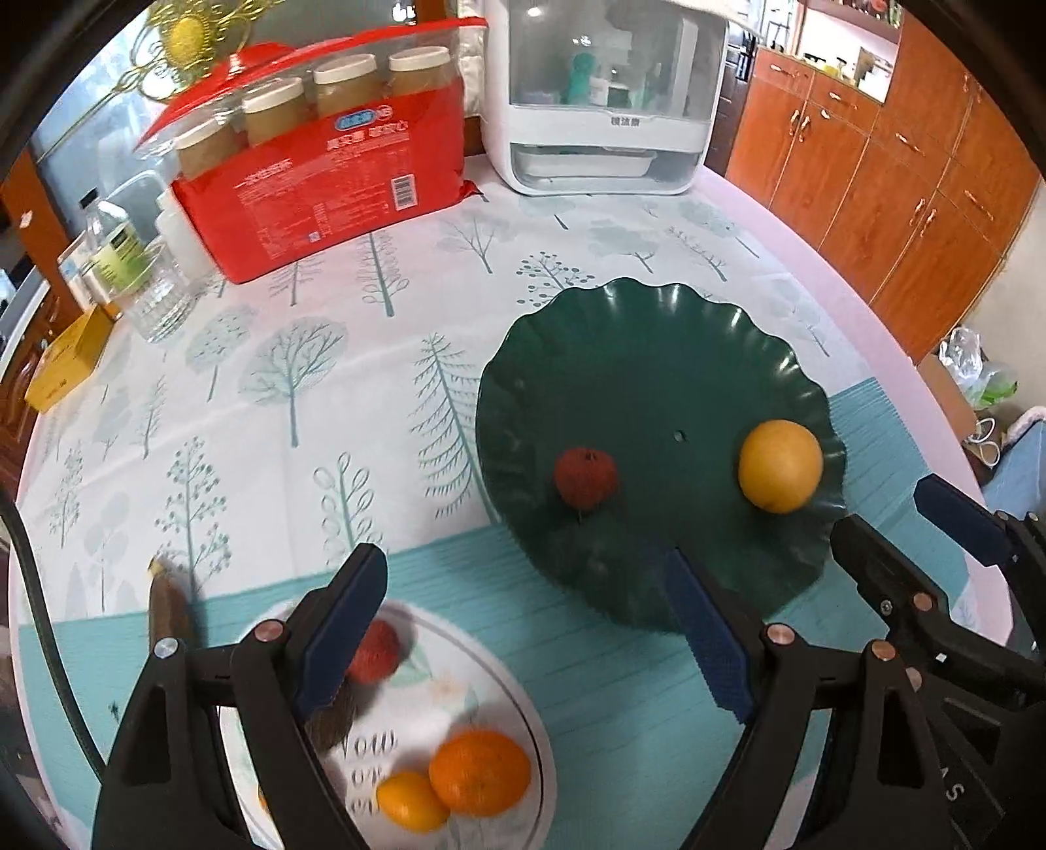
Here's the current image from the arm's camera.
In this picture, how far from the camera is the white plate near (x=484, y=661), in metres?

0.179 metres

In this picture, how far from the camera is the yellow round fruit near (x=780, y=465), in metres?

0.181 metres

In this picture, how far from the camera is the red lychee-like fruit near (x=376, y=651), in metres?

0.156 metres

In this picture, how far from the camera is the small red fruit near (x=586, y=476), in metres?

0.195 metres

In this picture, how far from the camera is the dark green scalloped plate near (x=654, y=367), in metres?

0.256 metres

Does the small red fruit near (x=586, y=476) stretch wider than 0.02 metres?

yes

